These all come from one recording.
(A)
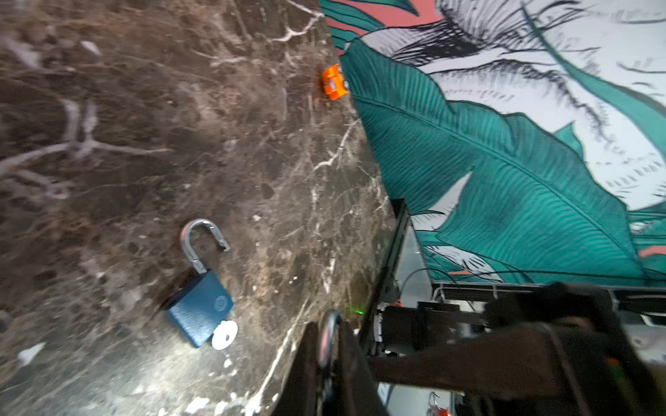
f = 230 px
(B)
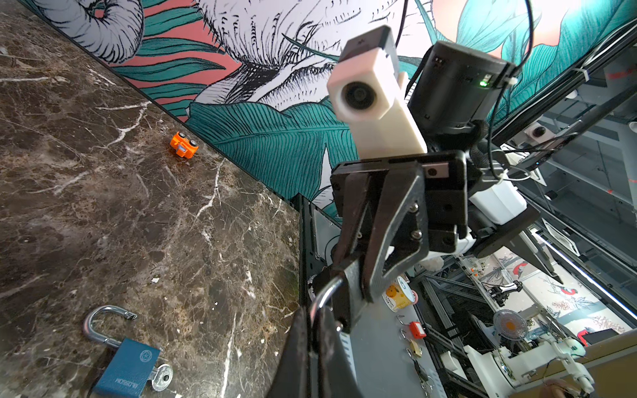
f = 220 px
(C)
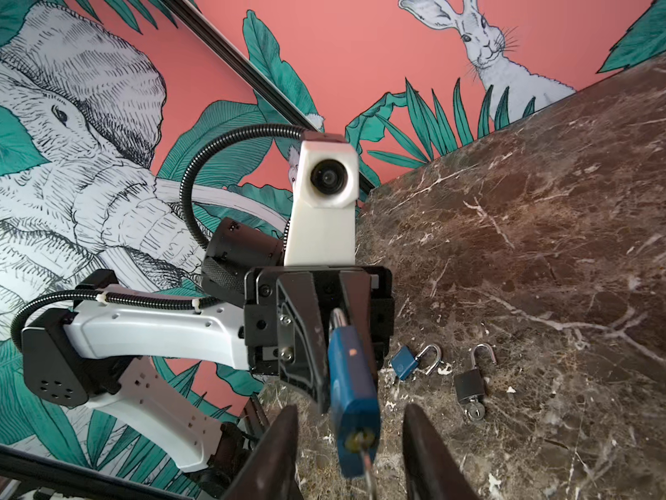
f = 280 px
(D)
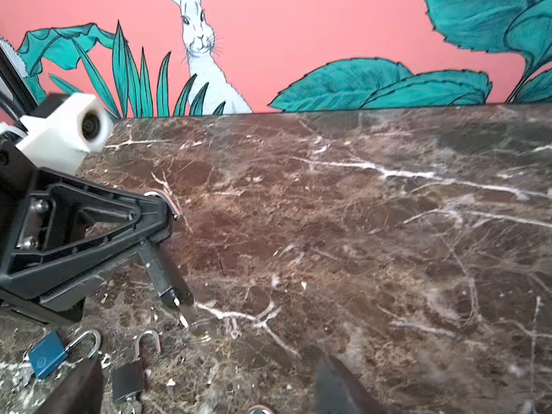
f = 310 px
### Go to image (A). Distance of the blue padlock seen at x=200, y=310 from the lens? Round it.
16 cm

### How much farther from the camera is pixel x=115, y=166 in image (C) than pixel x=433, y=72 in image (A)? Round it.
27 cm

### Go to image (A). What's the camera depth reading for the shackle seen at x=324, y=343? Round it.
8 cm

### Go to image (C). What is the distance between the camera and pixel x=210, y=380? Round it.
77 cm

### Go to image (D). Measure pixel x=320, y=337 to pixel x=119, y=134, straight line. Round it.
55 cm

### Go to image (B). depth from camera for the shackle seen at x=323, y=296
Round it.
10 cm

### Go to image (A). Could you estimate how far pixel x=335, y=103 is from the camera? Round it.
39 cm

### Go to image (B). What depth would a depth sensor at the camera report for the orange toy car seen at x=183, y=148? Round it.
41 cm

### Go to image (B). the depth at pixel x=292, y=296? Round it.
41 cm

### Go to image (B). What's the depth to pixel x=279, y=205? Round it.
57 cm

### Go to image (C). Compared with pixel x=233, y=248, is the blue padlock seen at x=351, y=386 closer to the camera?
Yes

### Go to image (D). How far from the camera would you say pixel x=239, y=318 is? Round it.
34 cm

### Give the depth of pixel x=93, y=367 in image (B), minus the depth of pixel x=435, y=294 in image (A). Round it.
-50 cm

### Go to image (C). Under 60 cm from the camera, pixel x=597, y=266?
Yes

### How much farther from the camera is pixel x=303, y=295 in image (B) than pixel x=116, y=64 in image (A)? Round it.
27 cm

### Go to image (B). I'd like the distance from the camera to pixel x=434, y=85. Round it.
19 cm

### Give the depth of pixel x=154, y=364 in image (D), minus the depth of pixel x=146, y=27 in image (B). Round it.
-16 cm

